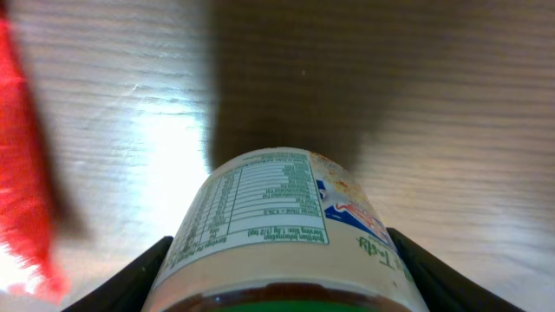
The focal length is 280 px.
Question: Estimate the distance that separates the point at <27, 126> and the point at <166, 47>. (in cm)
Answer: Approx. 5.9 cm

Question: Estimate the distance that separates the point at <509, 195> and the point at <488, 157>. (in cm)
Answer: Approx. 2.8 cm

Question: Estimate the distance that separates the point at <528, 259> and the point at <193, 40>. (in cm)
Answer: Approx. 20.5 cm

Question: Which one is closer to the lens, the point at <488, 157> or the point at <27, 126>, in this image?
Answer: The point at <27, 126>

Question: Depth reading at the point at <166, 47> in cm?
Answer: Approx. 9.8 cm

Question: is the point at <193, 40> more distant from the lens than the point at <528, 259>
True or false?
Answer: False

